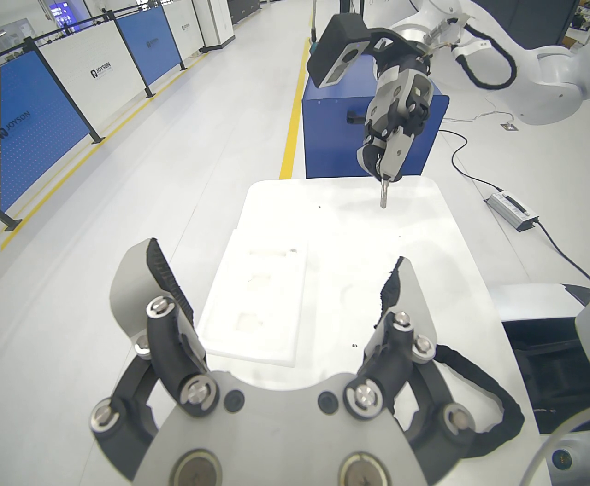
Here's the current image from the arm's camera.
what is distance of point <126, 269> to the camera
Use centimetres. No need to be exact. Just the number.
9
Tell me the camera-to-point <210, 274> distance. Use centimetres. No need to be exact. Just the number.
128
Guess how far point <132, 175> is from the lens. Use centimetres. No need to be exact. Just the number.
208
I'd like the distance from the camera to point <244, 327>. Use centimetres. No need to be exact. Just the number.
43
